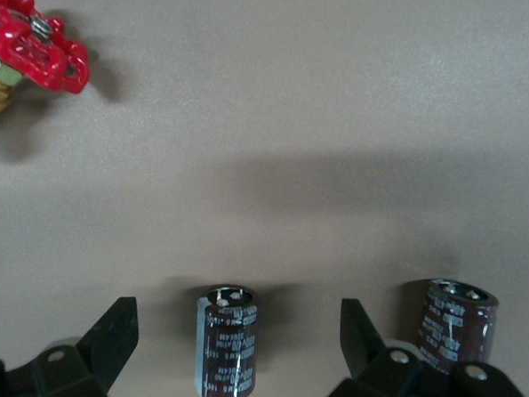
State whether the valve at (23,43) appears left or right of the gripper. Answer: Looks like left.
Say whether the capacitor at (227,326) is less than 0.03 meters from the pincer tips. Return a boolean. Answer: true
